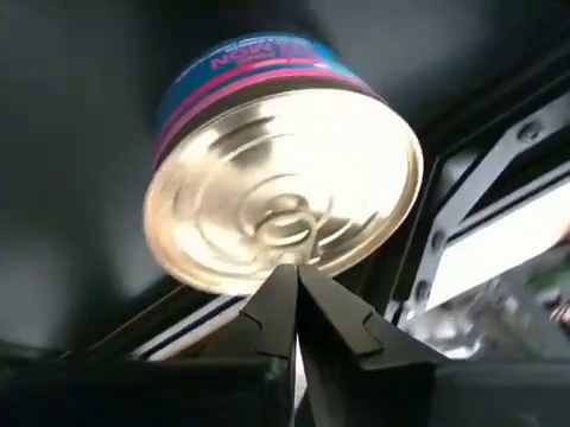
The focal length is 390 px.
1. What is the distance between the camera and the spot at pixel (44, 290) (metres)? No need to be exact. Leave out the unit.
0.22
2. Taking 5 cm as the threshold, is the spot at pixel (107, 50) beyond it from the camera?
Yes.
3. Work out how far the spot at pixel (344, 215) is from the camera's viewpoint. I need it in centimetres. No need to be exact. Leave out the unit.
14
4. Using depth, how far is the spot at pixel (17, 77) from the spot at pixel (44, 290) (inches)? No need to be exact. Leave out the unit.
5
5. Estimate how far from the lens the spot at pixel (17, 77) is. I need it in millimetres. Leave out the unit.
127
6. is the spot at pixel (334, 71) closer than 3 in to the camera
No.
